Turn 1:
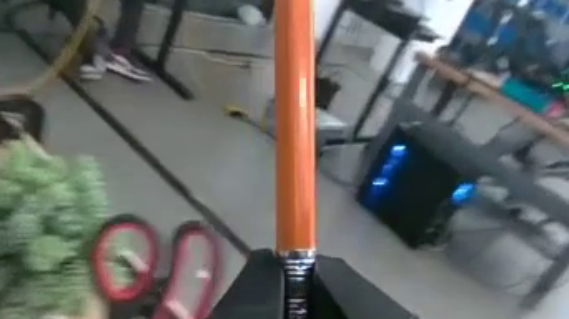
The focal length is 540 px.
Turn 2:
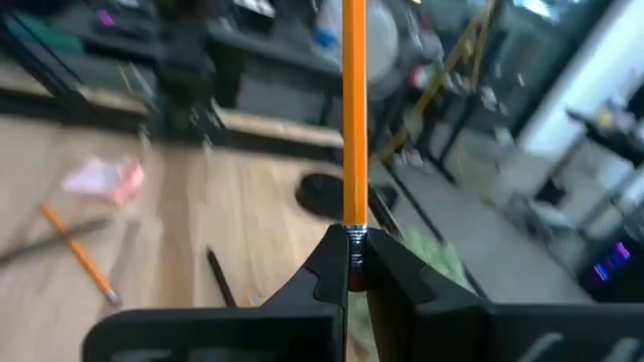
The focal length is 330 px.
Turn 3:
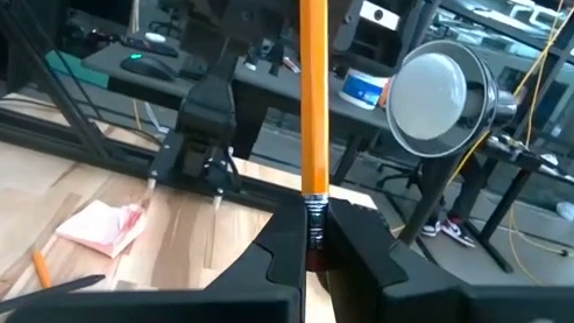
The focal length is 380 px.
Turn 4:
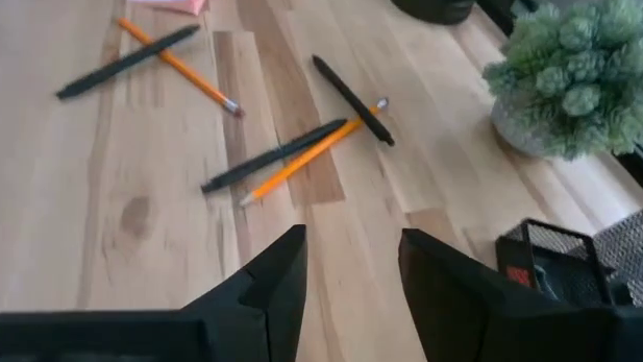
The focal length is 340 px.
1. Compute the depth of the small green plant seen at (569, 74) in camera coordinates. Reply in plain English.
Relative to the camera, the small green plant seen at (569, 74) sits at a depth of 0.24 m.
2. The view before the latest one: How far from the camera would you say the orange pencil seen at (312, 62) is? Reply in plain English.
The orange pencil seen at (312, 62) is at a depth of 0.10 m.
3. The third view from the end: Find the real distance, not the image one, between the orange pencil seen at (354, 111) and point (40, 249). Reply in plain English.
The estimated distance from point (40, 249) to the orange pencil seen at (354, 111) is 0.41 m.
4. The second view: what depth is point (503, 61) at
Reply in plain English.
The camera depth at point (503, 61) is 4.24 m.
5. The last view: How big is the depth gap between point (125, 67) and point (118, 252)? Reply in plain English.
Relative to the camera, point (125, 67) is deeper than point (118, 252) by 0.08 m.
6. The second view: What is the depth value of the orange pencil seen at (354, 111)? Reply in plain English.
Relative to the camera, the orange pencil seen at (354, 111) sits at a depth of 0.10 m.
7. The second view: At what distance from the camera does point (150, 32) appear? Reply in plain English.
In camera coordinates, point (150, 32) has a depth of 0.81 m.
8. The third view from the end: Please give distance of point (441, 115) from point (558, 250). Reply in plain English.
Measured in 3D, the distance from point (441, 115) to point (558, 250) is 1.54 m.
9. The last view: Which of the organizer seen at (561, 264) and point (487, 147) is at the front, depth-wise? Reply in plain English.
Between the organizer seen at (561, 264) and point (487, 147), the lens is nearest to the organizer seen at (561, 264).
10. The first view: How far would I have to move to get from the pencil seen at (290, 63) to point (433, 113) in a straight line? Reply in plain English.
The pencil seen at (290, 63) and point (433, 113) are 3.25 m apart.
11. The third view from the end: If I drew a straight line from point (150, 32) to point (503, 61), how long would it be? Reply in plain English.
A string stretched from point (150, 32) to point (503, 61) would measure 4.55 m.
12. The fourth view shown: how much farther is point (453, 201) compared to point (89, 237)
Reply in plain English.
The camera's distance to point (453, 201) is greater than its distance to point (89, 237) by 0.07 m.
